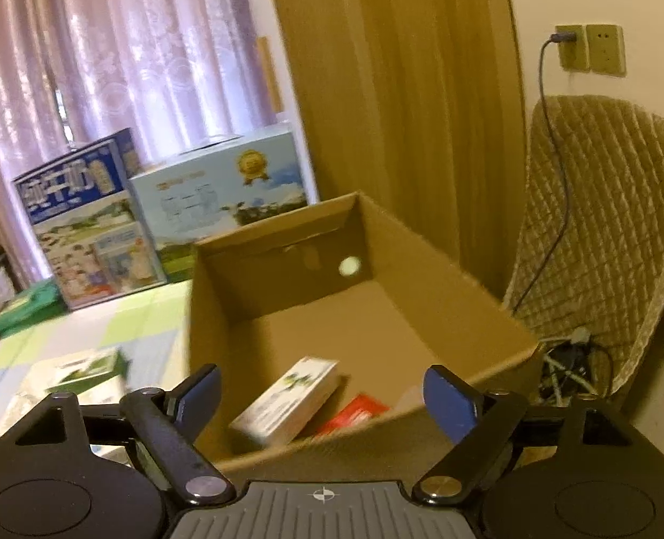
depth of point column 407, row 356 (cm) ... 41.5
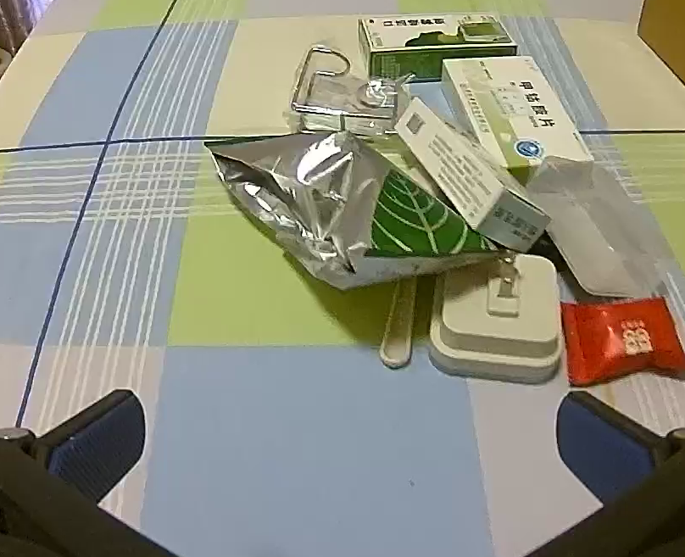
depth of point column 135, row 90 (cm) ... 46.3
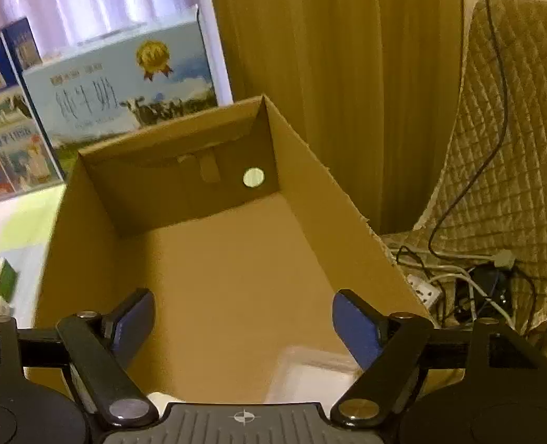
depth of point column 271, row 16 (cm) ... 61.1
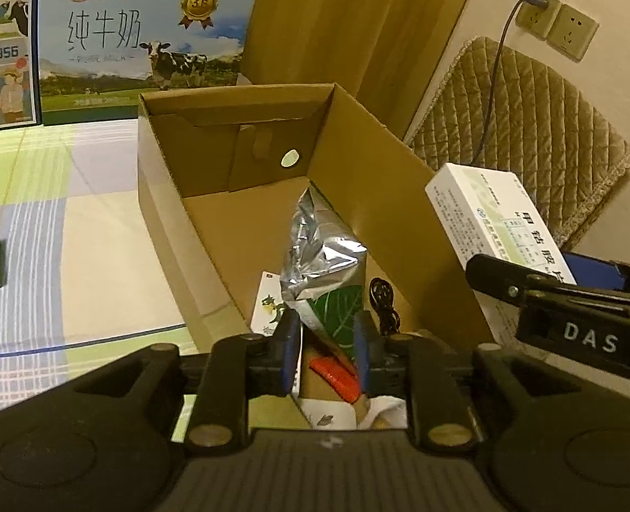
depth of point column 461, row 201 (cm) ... 21.3
